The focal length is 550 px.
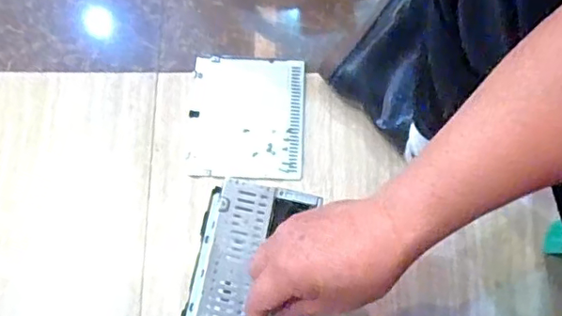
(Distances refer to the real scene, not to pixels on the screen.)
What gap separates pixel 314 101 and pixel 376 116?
0.10 metres

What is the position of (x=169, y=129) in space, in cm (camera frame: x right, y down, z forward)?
(-15.6, -4.0, 77.1)

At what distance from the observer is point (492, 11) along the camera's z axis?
362mm

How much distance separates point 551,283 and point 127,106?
0.62 meters

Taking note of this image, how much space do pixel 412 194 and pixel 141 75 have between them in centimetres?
54.3

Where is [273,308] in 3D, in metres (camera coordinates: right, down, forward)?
(-0.005, 0.104, 0.382)

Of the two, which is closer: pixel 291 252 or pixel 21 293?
pixel 291 252

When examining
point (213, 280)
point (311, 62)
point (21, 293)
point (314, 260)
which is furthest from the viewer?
point (311, 62)

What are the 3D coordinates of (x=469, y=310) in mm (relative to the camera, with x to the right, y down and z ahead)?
(243, 197, 710)

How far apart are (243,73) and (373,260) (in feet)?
1.63

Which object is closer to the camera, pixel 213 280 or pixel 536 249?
pixel 213 280

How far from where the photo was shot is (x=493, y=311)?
70.8cm

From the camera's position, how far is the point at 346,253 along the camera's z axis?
14.08 inches

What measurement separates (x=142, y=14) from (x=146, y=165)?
0.23 metres

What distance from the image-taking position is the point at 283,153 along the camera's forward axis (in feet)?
2.50

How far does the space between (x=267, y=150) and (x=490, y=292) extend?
349 mm

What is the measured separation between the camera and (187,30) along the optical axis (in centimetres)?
81.0

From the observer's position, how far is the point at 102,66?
802mm

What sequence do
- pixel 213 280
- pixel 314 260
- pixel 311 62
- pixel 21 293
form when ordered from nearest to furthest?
pixel 314 260, pixel 213 280, pixel 21 293, pixel 311 62

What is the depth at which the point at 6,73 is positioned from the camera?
0.78 meters

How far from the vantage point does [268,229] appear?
54.3 centimetres

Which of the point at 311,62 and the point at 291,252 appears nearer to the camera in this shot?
the point at 291,252

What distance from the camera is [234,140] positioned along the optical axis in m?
0.77
